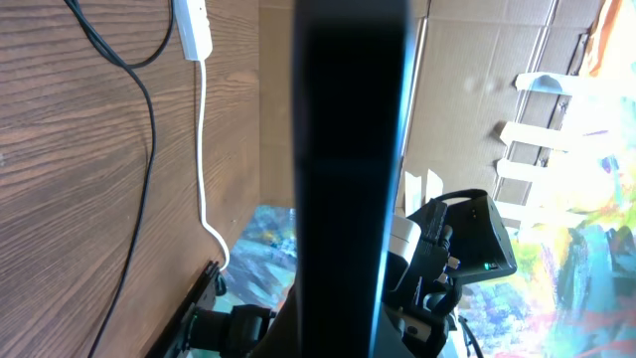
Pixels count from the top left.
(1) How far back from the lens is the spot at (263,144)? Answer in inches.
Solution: about 39.4 in
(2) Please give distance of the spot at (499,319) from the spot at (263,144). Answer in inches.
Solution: about 41.5 in
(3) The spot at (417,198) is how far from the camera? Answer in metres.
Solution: about 1.034 m
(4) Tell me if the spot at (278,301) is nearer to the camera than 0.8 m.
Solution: no
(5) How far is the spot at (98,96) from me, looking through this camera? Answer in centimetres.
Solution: about 33.8 cm
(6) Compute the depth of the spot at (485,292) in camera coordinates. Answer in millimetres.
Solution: about 1140 mm
